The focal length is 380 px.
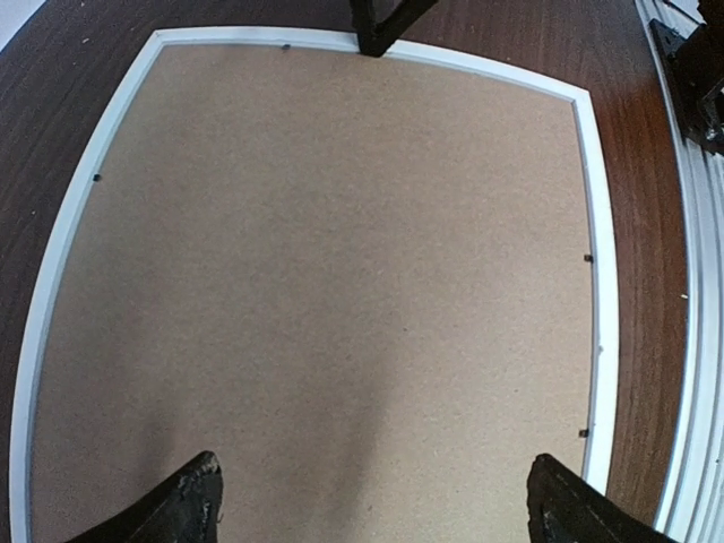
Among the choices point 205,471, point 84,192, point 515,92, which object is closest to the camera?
point 205,471

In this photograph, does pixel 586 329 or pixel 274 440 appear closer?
pixel 274 440

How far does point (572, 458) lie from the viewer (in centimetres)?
17.6

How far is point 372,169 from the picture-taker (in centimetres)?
21.1

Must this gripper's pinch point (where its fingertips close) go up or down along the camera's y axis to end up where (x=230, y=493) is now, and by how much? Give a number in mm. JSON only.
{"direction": "down", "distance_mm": 51}

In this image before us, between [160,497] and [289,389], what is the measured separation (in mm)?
111

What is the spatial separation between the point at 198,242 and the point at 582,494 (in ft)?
0.654

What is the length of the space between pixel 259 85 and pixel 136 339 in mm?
176

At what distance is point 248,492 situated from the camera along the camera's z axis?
161 mm

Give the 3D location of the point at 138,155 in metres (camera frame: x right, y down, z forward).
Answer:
(-0.148, -0.081, 0.203)

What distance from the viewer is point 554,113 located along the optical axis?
0.779 ft

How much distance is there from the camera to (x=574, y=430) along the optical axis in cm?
18.1

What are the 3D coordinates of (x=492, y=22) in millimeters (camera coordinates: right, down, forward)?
(103, -222, 261)

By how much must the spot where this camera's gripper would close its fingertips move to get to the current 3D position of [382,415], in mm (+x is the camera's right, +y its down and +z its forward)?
(4, 11, 84)

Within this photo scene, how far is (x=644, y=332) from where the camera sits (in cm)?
19.9

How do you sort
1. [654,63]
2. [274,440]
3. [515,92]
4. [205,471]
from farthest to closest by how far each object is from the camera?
[654,63] > [515,92] > [274,440] > [205,471]

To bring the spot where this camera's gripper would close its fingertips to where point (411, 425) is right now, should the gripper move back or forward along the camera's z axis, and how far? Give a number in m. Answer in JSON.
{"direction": "forward", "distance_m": 0.083}

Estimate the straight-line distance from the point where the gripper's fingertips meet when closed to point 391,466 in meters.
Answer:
0.086

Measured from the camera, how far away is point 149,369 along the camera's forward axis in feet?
0.563

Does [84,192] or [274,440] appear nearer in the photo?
[274,440]

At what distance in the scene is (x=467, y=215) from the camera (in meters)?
0.208

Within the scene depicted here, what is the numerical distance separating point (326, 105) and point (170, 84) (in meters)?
0.118

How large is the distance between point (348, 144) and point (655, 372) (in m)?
0.241

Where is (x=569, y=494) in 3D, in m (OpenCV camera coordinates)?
(0.045, 0.048, 0.069)

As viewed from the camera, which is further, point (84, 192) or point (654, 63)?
point (654, 63)

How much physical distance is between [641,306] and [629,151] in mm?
125

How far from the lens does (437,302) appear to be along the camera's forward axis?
193 millimetres
